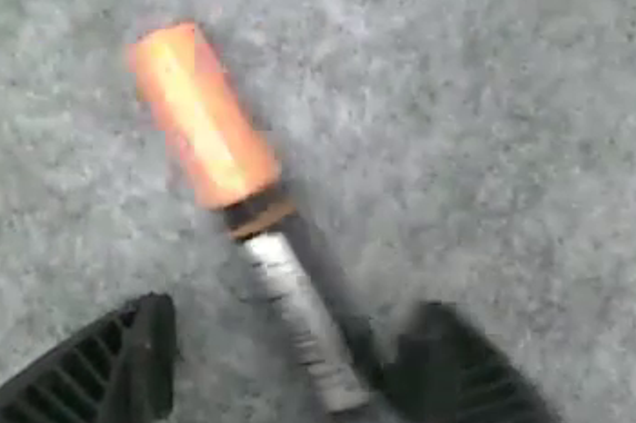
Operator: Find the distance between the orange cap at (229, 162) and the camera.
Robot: 10.4 centimetres.
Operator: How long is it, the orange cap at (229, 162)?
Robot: 2.4 centimetres.
